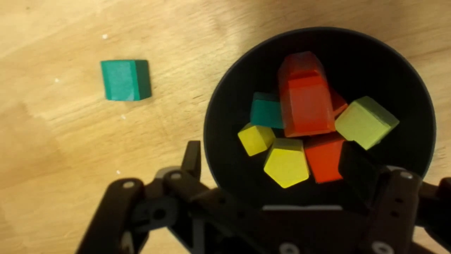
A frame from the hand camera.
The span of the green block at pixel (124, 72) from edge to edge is 44 mm.
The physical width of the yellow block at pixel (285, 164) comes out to 36 mm.
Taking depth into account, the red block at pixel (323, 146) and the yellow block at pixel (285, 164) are 36 mm apart.
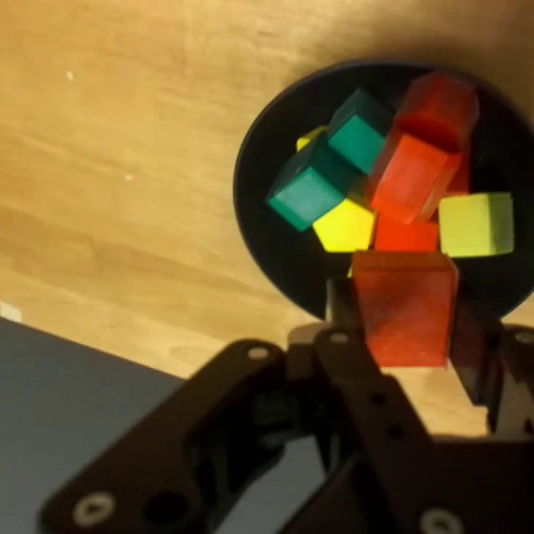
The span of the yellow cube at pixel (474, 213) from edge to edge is 39 mm.
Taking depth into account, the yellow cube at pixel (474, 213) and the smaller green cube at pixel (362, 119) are 79 mm apart.
